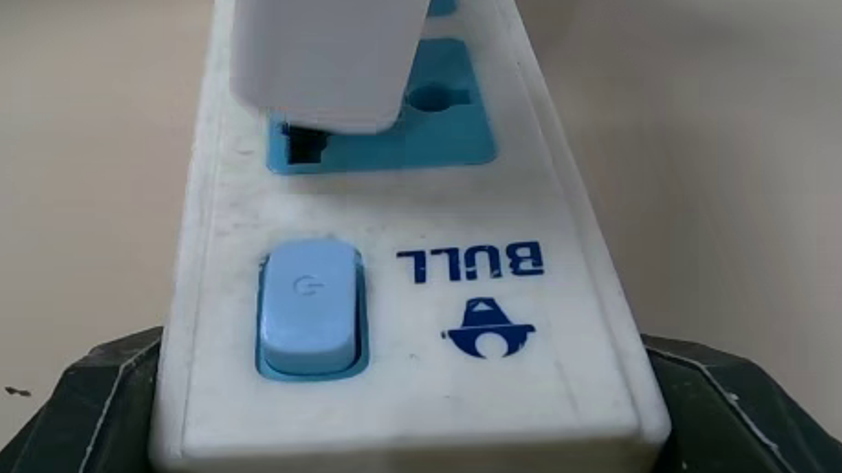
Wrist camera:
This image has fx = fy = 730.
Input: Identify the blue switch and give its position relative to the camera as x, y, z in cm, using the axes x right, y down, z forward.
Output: (-0.3, 0.5, 7.6)
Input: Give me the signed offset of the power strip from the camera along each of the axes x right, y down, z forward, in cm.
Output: (1.7, 1.2, 7.4)
